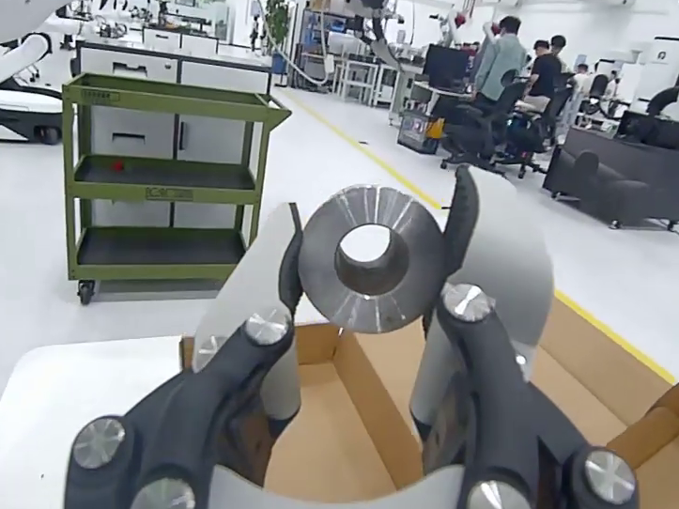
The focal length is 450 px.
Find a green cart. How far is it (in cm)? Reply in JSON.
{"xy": [163, 198], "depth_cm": 150.6}
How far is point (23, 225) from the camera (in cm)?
193.0
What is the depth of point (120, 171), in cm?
156.0
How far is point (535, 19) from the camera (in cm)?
633.6
